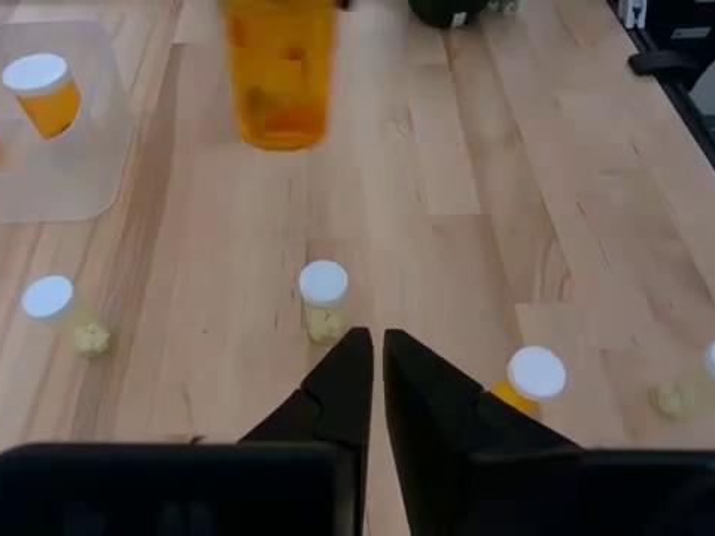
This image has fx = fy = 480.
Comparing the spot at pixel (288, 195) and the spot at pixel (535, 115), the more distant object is the spot at pixel (535, 115).
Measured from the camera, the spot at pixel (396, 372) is nine centimetres away.
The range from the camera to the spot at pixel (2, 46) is thirty-seven centimetres.
